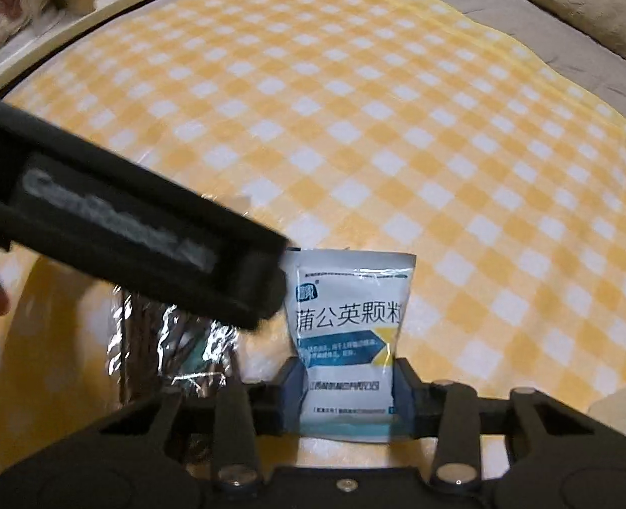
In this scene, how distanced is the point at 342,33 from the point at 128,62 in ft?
0.713

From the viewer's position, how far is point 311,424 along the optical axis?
131mm

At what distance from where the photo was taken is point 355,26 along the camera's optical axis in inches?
13.83

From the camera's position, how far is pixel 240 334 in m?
0.180

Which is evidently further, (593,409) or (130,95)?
(130,95)

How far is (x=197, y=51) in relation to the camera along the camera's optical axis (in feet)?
1.026

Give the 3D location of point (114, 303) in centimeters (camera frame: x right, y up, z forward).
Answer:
(-11.0, -2.5, 18.6)

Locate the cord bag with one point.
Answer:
(175, 353)

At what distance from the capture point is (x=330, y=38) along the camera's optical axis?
33.3 cm

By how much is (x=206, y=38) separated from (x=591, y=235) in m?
0.390

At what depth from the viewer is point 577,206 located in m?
0.234

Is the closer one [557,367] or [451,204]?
[557,367]

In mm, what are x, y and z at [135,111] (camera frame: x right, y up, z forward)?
(-146, 116, 264)

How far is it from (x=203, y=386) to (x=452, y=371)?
0.393 feet

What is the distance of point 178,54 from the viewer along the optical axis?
0.310 meters

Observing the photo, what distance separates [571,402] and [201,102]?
0.326m

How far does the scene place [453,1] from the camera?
1.382ft

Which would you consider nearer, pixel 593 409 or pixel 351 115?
pixel 593 409
